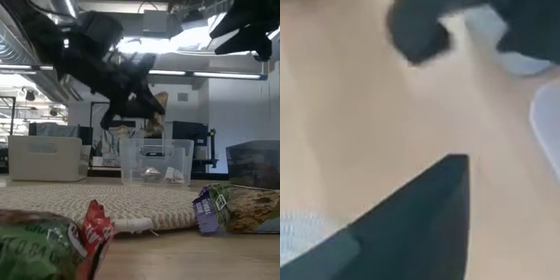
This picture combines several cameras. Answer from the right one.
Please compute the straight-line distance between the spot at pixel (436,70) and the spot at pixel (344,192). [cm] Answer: 12.7 cm
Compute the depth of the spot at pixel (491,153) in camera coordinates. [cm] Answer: 42.5 cm
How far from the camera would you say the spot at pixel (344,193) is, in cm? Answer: 45.6 cm
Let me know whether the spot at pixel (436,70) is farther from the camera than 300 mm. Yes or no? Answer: yes
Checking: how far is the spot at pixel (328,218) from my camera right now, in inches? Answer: 17.6 in
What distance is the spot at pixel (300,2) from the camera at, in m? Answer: 0.622 m
